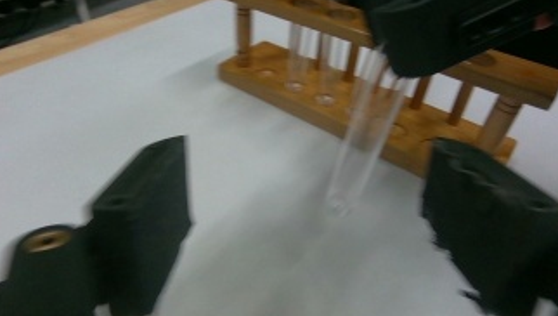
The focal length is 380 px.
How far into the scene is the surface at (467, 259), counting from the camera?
8.1 cm
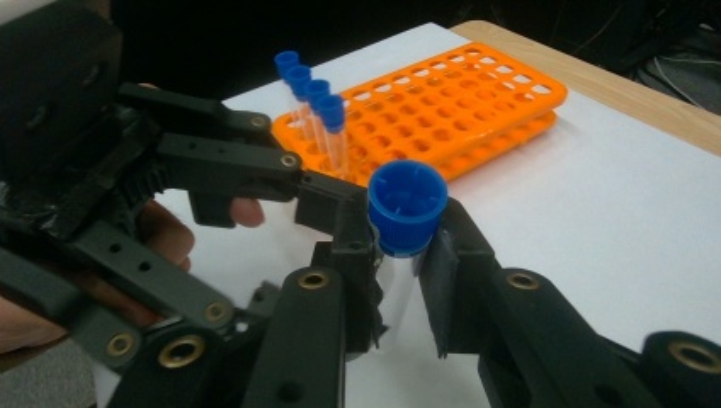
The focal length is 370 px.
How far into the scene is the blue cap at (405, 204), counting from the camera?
9.5 cm
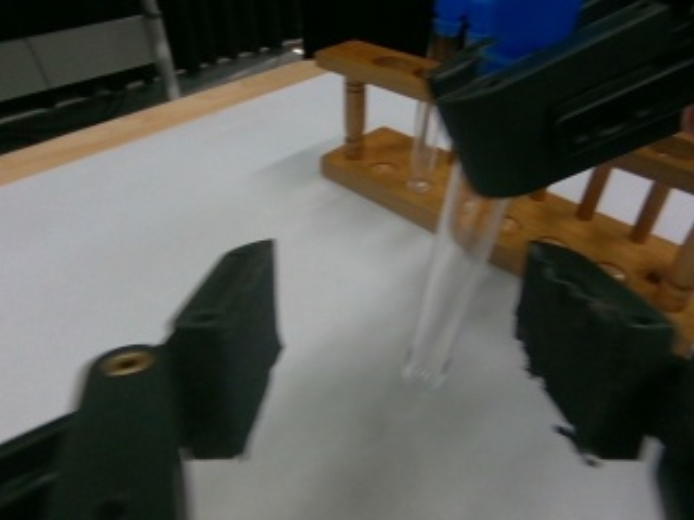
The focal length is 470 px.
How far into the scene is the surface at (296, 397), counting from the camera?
20.2 cm
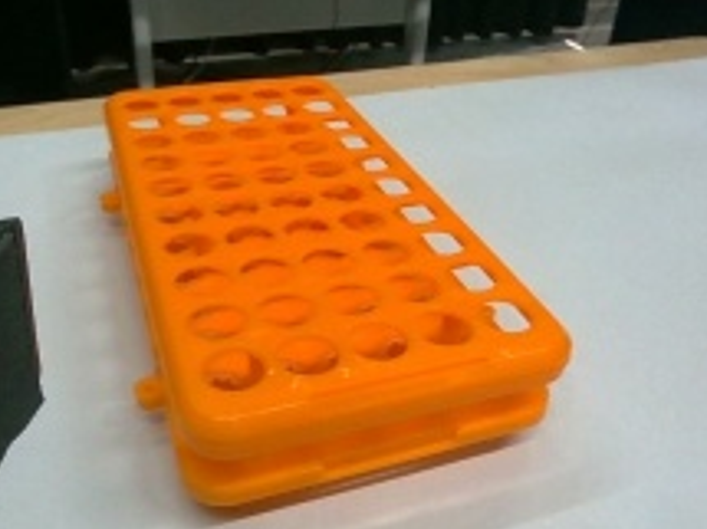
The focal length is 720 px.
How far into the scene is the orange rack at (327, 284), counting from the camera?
24.7 cm
